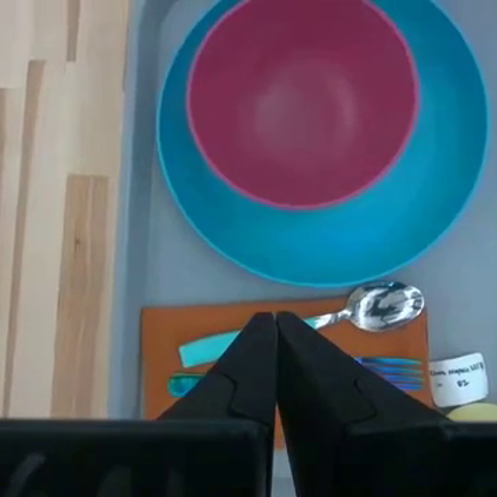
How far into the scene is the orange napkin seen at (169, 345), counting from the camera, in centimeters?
~37.2 centimeters
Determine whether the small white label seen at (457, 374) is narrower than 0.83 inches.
no
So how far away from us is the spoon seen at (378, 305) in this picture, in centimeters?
~35.0 centimeters
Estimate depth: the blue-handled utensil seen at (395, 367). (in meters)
~0.353 meters
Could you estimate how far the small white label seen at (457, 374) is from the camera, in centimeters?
~35.5 centimeters
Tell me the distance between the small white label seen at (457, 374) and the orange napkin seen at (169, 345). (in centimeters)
~23.2 centimeters
